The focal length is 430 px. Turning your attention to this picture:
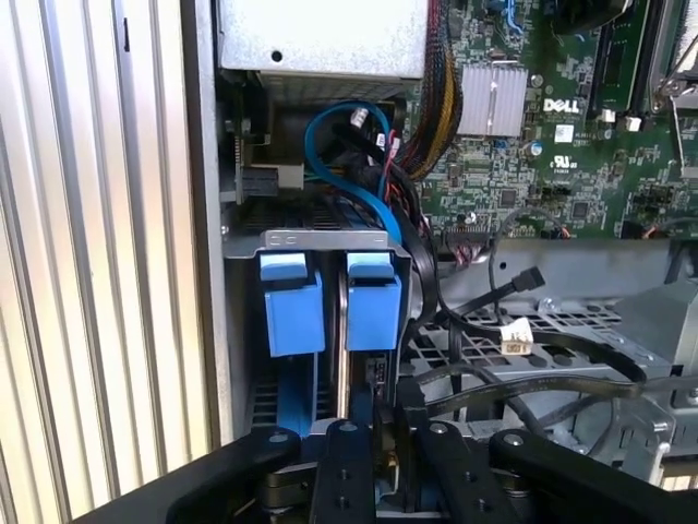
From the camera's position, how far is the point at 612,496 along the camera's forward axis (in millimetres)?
84

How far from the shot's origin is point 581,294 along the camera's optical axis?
34.8 centimetres

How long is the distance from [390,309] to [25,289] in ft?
0.890

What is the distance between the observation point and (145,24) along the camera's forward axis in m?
0.263

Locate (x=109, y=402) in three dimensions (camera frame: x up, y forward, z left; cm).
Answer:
(-10.3, 32.5, 18.3)

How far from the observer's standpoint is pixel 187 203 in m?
0.294

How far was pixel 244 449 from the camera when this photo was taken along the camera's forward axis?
105 millimetres

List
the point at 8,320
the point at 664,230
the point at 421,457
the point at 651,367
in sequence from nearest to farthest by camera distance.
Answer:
1. the point at 421,457
2. the point at 651,367
3. the point at 8,320
4. the point at 664,230

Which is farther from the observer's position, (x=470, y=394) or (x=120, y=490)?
(x=120, y=490)

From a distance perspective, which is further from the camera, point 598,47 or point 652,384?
point 598,47

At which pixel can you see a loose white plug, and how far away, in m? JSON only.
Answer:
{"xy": [515, 337], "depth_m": 0.187}

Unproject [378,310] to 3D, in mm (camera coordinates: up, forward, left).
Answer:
(-17, 164, -11)

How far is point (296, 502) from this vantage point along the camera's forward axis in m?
0.104

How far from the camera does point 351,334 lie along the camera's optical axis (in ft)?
0.543

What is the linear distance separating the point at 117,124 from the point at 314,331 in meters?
0.210

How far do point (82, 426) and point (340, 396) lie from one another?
0.845 ft

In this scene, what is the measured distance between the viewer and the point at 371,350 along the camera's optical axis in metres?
0.172

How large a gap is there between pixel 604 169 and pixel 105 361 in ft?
1.276

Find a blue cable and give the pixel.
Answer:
(323, 173)
